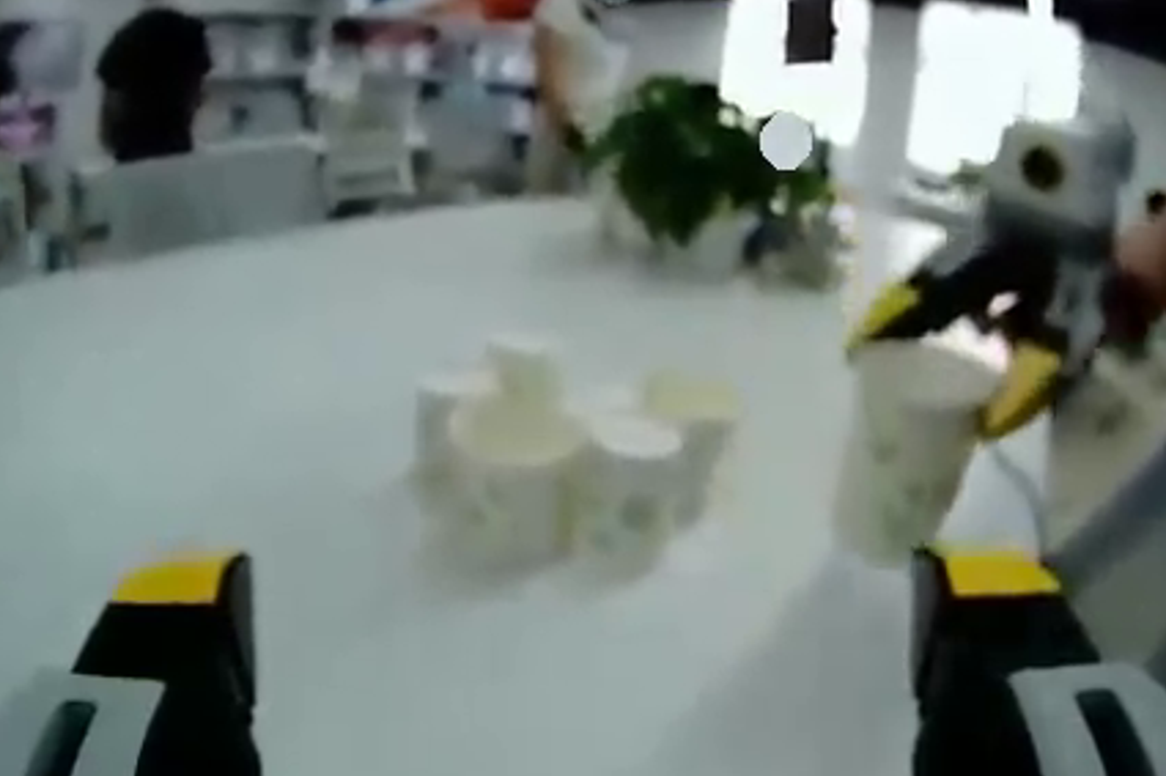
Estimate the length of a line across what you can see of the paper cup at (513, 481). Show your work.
True size ≈ 6.1 cm
Edges: (456, 481), (569, 481)
Size in pixels = 569 - 456 = 113 px
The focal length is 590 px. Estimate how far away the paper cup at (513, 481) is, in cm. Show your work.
Distance = focal length · true size / size in pixels = 590 · 6.1 / 113 = 31.8 cm
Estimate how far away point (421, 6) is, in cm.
507.2
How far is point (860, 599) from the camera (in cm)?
28.7
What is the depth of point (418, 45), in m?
5.148
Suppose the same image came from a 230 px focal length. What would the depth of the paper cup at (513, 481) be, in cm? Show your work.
Distance = focal length · true size / size in pixels = 230 · 6.1 / 113 = 12.4 cm
